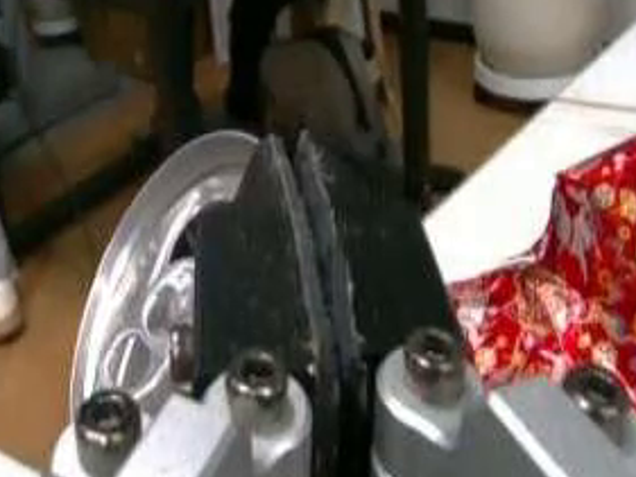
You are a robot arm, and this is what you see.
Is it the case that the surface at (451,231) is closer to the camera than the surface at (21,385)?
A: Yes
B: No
A
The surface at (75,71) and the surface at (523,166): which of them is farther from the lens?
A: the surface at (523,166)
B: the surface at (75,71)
B
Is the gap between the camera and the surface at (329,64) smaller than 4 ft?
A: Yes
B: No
B
